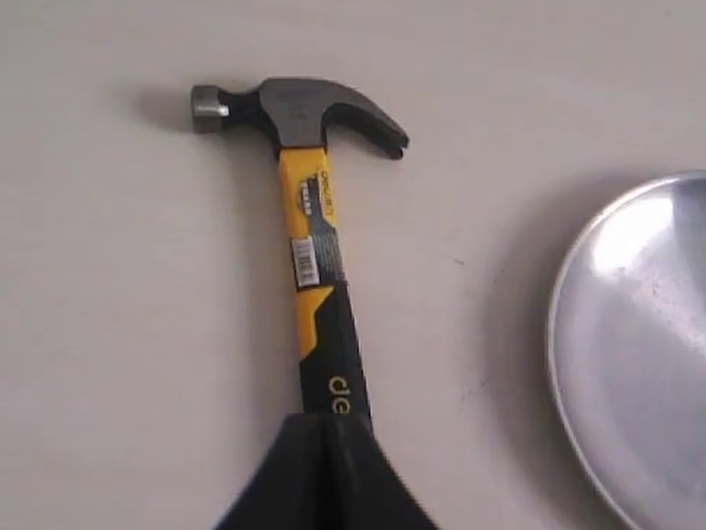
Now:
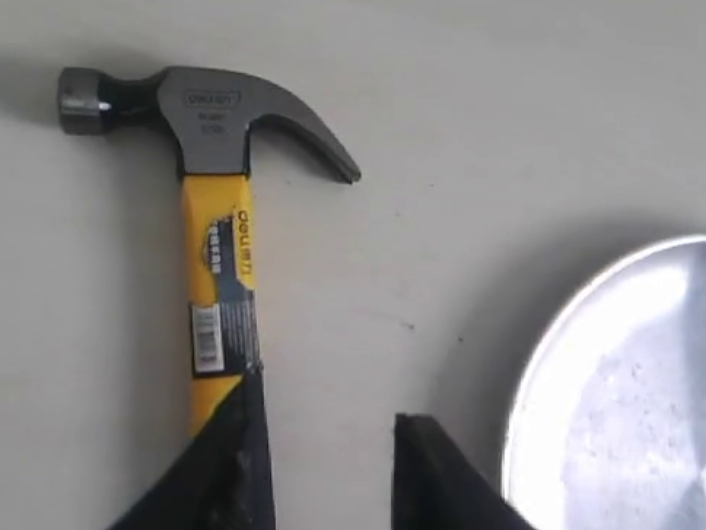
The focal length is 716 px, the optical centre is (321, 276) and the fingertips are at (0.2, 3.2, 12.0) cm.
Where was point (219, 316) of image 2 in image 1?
[313, 244]
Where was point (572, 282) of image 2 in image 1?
[582, 221]
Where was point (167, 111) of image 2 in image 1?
[266, 106]
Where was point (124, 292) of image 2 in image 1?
[240, 250]
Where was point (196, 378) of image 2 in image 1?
[299, 292]
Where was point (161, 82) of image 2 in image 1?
[261, 88]
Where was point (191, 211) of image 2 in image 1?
[287, 173]
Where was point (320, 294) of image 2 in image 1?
[387, 245]
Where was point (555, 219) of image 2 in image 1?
[561, 177]
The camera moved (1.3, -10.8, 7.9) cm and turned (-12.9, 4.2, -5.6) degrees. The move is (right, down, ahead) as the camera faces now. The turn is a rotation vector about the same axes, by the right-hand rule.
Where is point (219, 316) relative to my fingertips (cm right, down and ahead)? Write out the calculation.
In image 1: (313, 244)
Lens distortion: small
Without the rotation = (313, 244) rotated by (12.9, -4.2, 5.6) degrees = (270, 74)
Shift in y = 74 - 316 = -242 px
Pixels from centre = 74 - 276 = -202 px
Depth = (focal length × move down - pixels from centre × move ahead) / shift = (716 × (-10.8) - (-202) × 7.9) / (-242) = (-7732.8 - (-1595.8)) / (-242) = -6137 / (-242) = 25.4 cm
Right of the camera = (x - centre x) × depth / focal length = (219 - 321) × 25.4 / 716 = -3.6 cm
Down from the camera = (y - centre y) × depth / focal length = (316 - 276) × 25.4 / 716 = 1.4 cm
From the fingertips = (right, down, depth) - fingertips = (-3.6, 1.4, 25.4) - (0.2, 3.2, 12.0) = (-3.8, -1.8, 13.4) cm
Would closing now pinch that exact spot? no
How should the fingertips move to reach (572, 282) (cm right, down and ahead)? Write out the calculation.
In image 1: (582, 221)
Lens distortion: small
Without the rotation = (582, 221) rotated by (12.9, -4.2, 5.6) degrees = (545, 81)
Shift in y = 81 - 282 = -201 px
Pixels from centre = 81 - 276 = -195 px
Depth = (focal length × move down - pixels from centre × move ahead) / shift = (716 × (-10.8) - (-195) × 7.9) / (-201) = (-7732.8 - (-1540.5)) / (-201) = -6192.3 / (-201) = 30.8 cm
Right of the camera = (x - centre x) × depth / focal length = (572 - 321) × 30.8 / 716 = 10.8 cm
Down from the camera = (y - centre y) × depth / focal length = (282 - 276) × 30.8 / 716 = 0.3 cm
From the fingertips = (right, down, depth) - fingertips = (10.8, 0.3, 30.8) - (0.2, 3.2, 12.0) = (10.6, -2.9, 18.8) cm
Would closing now pinch that exact spot? no
